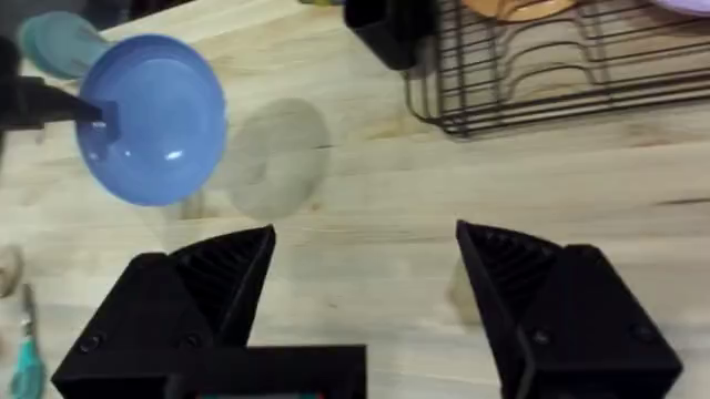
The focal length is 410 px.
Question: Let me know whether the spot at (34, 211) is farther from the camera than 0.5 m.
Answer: Yes.

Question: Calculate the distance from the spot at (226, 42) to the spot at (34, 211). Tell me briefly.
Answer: 0.519 m or so.

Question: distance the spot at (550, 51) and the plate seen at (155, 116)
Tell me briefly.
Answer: Close to 0.448 m.

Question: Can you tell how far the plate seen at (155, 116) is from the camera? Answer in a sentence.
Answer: It's roughly 0.432 m from the lens.

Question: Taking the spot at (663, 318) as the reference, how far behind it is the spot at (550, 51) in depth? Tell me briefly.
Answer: About 0.093 m further away.

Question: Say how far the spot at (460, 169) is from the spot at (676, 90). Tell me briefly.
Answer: Best guess: 0.227 m.

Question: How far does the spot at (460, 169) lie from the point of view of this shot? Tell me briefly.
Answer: 0.482 m or so.

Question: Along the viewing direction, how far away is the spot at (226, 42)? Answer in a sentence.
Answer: The depth is 0.685 m.

